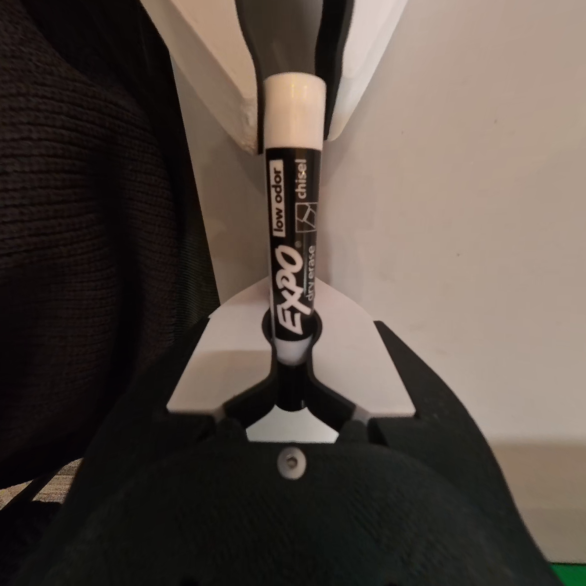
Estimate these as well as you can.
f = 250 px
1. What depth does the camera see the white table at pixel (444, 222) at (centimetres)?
~13.4 centimetres
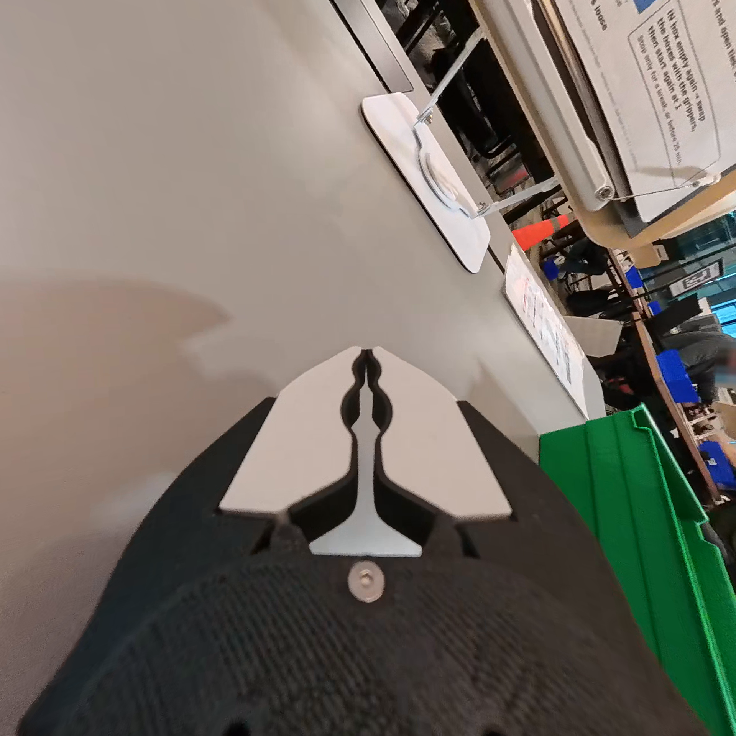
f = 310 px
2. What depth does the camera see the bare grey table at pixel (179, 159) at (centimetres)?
~16.1 centimetres
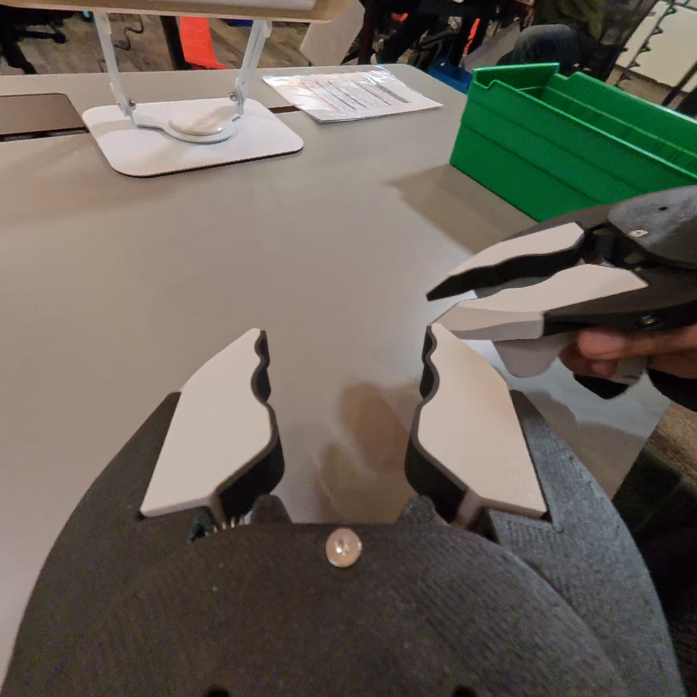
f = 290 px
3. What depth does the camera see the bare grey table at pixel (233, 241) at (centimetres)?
~27.4 centimetres
